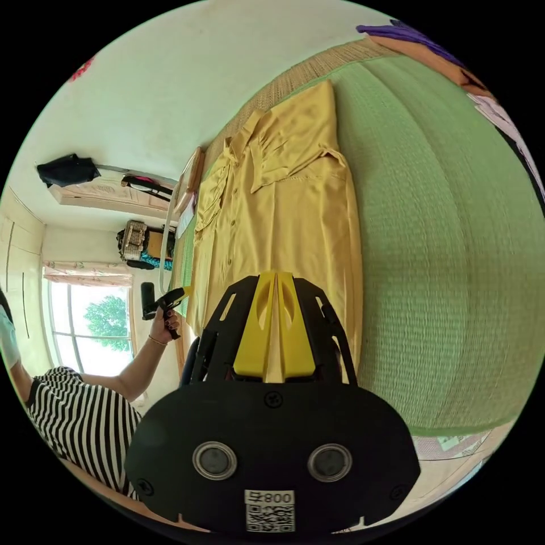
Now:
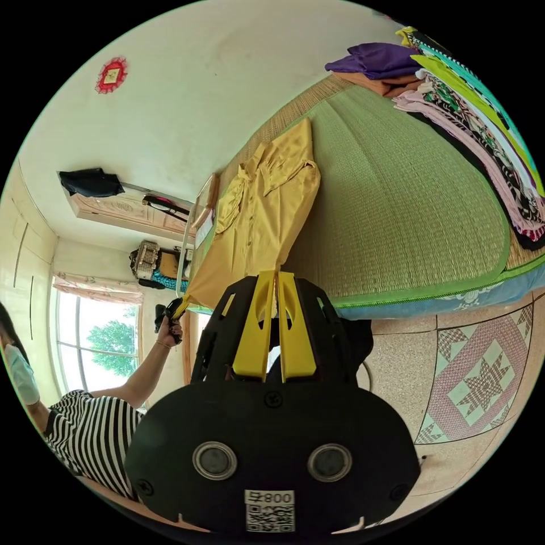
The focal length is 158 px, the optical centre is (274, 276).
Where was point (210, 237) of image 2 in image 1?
[191, 230]
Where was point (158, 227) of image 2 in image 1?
[144, 205]
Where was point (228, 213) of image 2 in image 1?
[209, 205]
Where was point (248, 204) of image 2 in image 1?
[232, 199]
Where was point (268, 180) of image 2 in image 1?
[259, 168]
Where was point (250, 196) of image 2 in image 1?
[235, 187]
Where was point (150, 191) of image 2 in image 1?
[129, 170]
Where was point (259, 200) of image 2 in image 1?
[245, 197]
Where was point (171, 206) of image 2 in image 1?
[153, 185]
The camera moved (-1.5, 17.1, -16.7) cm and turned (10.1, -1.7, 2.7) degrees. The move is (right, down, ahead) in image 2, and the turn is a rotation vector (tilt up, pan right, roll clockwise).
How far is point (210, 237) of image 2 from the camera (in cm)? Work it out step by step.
In image 1: (191, 230)
Lens distortion: too large to triangulate
Estimated depth ≈ 99.7 cm
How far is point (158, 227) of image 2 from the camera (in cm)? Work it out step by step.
In image 1: (144, 205)
Lens distortion: too large to triangulate
Estimated depth ≈ 201.5 cm
